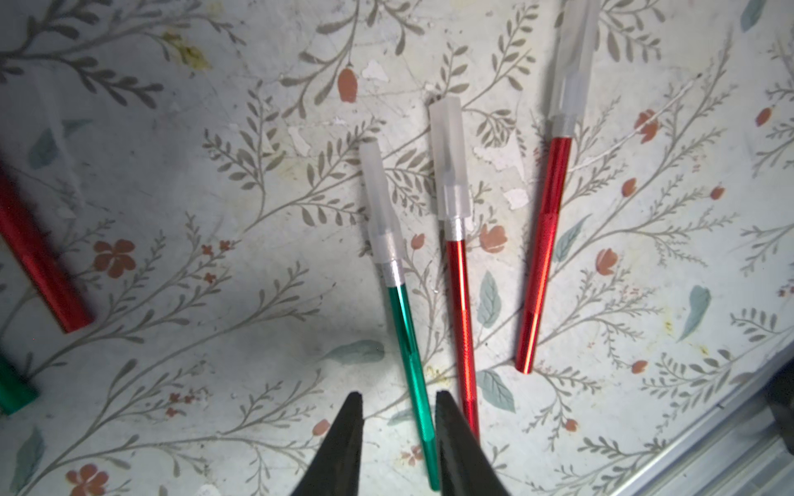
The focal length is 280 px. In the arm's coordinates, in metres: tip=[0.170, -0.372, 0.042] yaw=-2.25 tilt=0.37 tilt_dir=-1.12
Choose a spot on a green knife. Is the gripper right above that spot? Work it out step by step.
Green knife: pixel (405, 335)
Spot straight below the gripper: (386, 363)
Error right in the image ≈ 0.007 m
Error up in the image ≈ 0.015 m
Image right, in the arm's axes = (cos(yaw), sin(yaw)) = (cos(-2.25), sin(-2.25)) = (-0.628, -0.778)
Image up, in the arm's axes = (-sin(yaw), cos(yaw)) = (0.778, -0.628)
Move = error right × image right + error up × image up = 0.007 × (-0.628, -0.778) + 0.015 × (0.778, -0.628) = (0.007, -0.015) m
Target = tip + move = (0.170, -0.372) + (0.007, -0.015) = (0.177, -0.387) m
Distance to move = √(0.007² + (-0.015)²) = 0.017 m
Lined up (within 0.02 m)? 0.017 < 0.02, so yes
